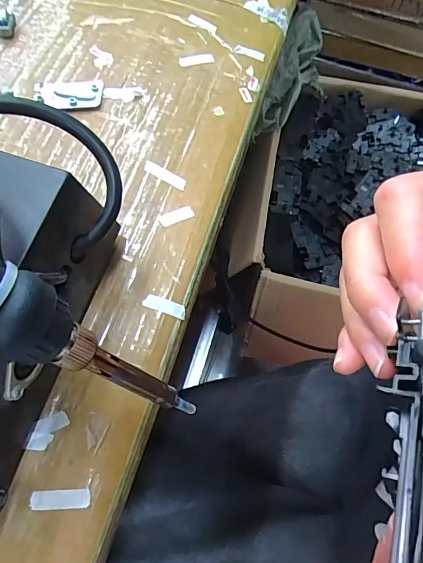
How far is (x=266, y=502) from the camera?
343 mm

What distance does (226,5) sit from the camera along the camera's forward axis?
26.0 cm

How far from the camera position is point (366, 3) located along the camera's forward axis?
0.72 m

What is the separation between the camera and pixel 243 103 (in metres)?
0.23

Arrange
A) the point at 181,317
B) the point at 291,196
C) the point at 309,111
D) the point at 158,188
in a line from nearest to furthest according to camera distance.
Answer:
the point at 181,317 → the point at 158,188 → the point at 291,196 → the point at 309,111

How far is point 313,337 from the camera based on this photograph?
0.65 meters

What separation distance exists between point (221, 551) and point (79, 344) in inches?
10.92

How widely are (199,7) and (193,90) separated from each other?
0.07 metres

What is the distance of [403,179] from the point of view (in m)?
0.14

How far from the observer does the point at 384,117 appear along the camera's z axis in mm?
775

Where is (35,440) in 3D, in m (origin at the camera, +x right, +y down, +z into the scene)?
(-0.065, 0.059, 0.156)

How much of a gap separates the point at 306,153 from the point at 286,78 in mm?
128

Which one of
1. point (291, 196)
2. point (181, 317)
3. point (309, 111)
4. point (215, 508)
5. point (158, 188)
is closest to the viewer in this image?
point (181, 317)

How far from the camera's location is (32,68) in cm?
22.6

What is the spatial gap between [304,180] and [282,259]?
0.15 metres

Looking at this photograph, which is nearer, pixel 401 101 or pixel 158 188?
pixel 158 188

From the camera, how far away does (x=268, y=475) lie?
0.36 meters

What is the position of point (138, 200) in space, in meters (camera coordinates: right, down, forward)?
(-0.035, -0.039, 0.201)

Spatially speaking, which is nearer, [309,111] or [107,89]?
[107,89]

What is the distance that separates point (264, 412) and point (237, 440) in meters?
0.04

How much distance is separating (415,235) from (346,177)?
620 millimetres

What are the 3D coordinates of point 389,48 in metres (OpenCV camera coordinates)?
(0.331, -0.435, 0.779)

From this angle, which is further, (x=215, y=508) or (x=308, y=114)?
(x=308, y=114)
